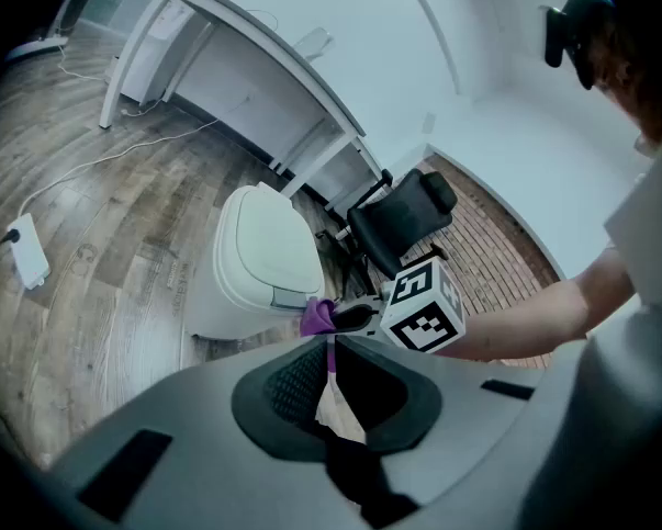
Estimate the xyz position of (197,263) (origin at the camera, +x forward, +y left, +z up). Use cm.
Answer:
(50.9, 48.5, -0.2)

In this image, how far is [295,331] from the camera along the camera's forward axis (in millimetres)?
715

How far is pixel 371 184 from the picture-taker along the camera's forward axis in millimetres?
1719

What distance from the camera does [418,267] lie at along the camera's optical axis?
0.613 feet

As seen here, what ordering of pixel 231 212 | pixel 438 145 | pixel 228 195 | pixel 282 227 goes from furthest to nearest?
1. pixel 438 145
2. pixel 228 195
3. pixel 282 227
4. pixel 231 212

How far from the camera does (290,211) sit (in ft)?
1.275

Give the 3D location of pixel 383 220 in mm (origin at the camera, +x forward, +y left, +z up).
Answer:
(1186, -396, 335)

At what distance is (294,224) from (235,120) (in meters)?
1.404

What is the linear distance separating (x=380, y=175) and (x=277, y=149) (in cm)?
95.3

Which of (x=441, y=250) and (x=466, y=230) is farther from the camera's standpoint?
(x=466, y=230)

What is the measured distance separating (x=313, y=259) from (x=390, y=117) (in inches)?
65.82

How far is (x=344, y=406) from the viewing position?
0.657 m

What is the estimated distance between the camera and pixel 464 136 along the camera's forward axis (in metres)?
1.101

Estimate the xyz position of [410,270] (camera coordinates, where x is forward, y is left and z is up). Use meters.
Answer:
(0.198, -0.099, -0.008)

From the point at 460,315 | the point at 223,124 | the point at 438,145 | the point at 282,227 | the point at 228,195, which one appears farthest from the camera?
the point at 438,145

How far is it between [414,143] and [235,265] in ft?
6.566

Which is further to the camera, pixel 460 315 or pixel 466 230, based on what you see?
pixel 466 230

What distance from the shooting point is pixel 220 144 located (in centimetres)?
92.9

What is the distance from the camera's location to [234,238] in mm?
223

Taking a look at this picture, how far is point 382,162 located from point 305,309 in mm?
1795

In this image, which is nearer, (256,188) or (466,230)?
(256,188)

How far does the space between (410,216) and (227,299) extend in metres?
1.267

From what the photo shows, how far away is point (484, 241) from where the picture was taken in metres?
1.002
